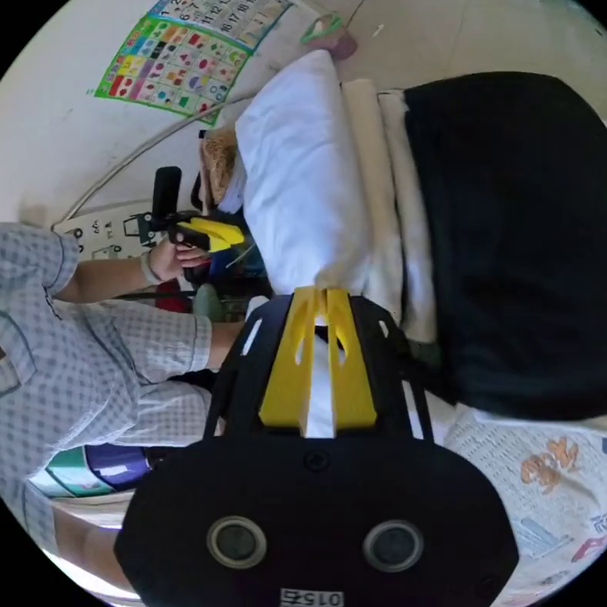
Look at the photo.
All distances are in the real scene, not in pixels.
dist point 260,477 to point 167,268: 15.8 inches
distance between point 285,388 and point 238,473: 1.3 inches
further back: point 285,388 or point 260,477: Point 285,388
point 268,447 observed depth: 1.9 inches
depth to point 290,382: 2.8 inches
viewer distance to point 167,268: 13.8 inches
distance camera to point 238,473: 1.7 inches
